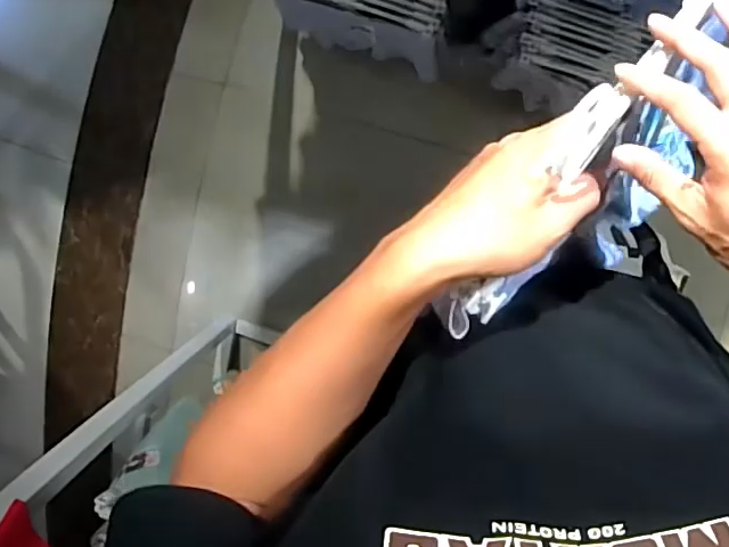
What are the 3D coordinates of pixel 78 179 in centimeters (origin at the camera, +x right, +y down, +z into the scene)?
(-76.6, -21.1, 172.0)

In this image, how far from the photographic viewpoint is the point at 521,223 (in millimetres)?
361

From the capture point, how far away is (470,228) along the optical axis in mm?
365

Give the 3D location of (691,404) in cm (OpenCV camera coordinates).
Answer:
(18.6, 8.2, 37.2)

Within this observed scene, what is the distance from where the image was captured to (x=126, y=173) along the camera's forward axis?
164.4cm

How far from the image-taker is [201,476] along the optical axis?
0.428 meters

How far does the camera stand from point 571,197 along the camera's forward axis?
1.245ft

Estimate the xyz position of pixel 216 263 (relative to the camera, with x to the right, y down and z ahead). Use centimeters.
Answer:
(-36.4, -1.6, 168.3)

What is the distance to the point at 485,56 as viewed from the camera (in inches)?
52.26

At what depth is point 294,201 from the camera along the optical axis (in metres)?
1.573

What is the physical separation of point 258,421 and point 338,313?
87 mm

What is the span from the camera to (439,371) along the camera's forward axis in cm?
41.6

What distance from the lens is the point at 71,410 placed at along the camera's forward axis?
1.731m
